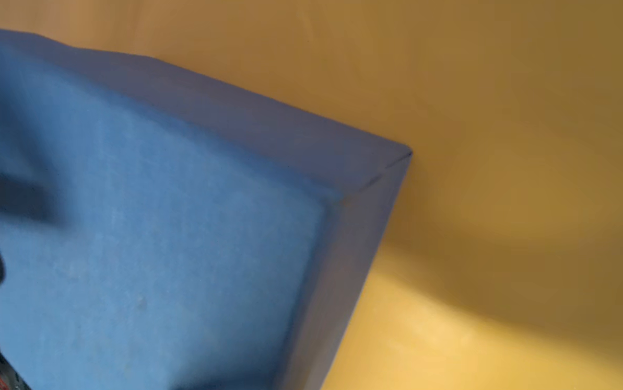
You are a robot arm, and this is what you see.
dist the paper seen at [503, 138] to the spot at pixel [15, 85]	140mm
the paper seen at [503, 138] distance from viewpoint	114mm
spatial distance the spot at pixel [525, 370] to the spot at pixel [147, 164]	129mm
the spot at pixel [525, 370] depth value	123mm
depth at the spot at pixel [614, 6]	101mm
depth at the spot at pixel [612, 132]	105mm
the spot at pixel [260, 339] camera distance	70mm
